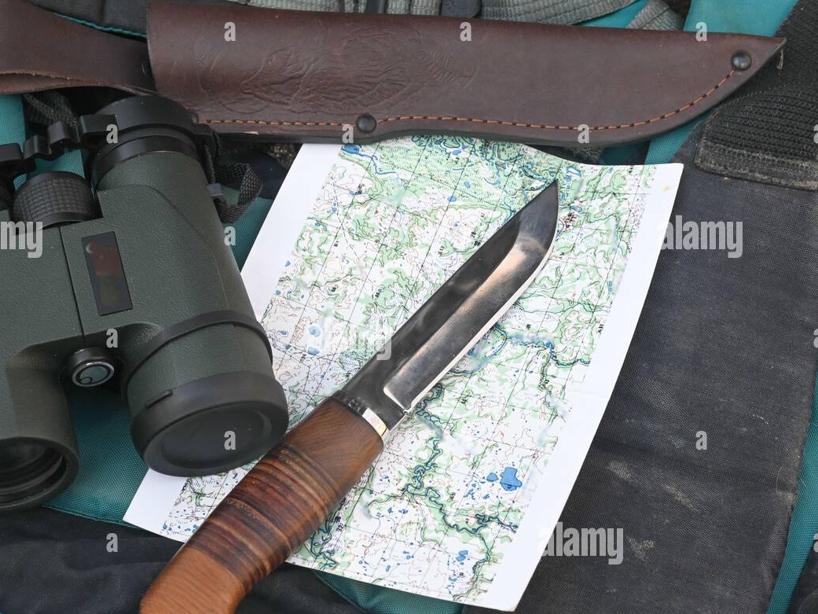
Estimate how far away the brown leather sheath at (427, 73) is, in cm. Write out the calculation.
Edges: (146, 49), (743, 85)
Physical span ~ 28.1 cm
Apparent span = sqrt((743 - 146)**2 + (85 - 49)**2) = 598 px
Focal length ~ 940 px
Depth = focal length * physical span / apparent span = 940 * 28.1 / 598 = 44.2 cm
